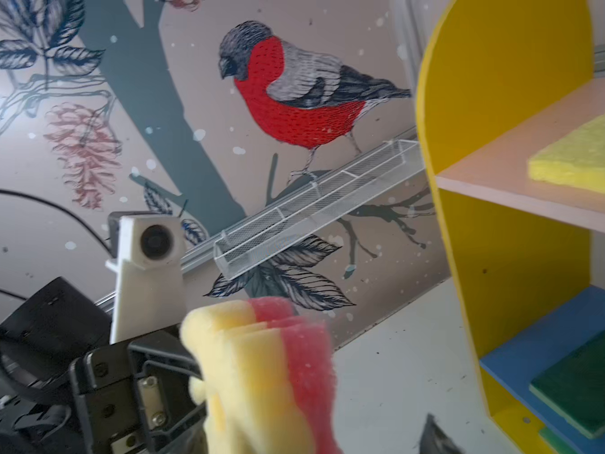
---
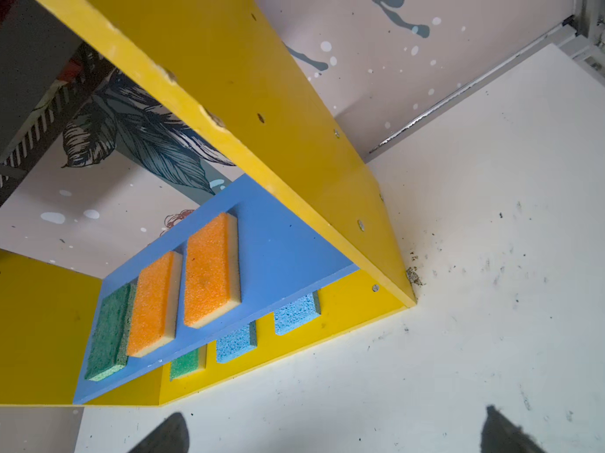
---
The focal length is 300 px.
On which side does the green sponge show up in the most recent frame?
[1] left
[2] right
1
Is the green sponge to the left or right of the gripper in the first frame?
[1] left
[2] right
2
